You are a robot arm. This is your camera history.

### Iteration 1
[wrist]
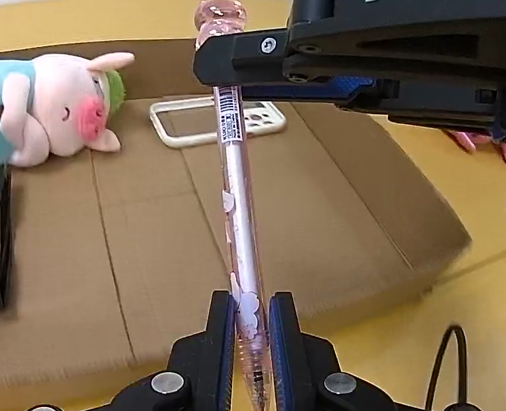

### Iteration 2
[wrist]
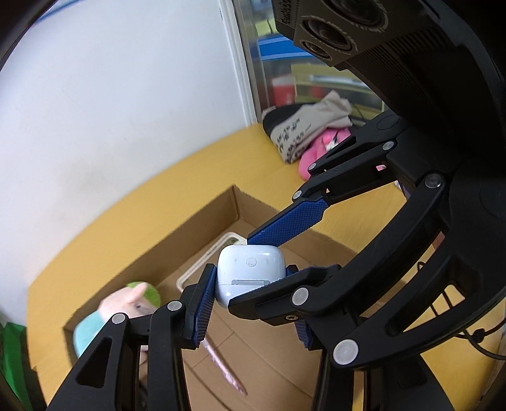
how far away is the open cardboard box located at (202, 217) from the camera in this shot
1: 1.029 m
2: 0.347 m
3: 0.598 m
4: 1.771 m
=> 2
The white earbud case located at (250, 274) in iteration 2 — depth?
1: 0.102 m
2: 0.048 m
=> 1
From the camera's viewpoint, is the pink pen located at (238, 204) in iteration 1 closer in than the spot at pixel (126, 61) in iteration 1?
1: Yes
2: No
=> 1
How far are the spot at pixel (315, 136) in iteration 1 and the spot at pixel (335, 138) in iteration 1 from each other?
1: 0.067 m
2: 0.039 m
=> 2
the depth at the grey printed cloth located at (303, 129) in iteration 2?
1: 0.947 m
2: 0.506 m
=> 2
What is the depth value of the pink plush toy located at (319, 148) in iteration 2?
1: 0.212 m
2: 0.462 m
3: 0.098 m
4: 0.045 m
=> 2
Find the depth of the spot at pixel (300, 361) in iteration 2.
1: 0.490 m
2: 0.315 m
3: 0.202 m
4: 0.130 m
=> 3
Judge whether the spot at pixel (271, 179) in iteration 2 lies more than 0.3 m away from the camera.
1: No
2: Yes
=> 2
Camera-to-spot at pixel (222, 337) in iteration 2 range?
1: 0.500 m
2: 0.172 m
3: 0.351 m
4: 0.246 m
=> 4
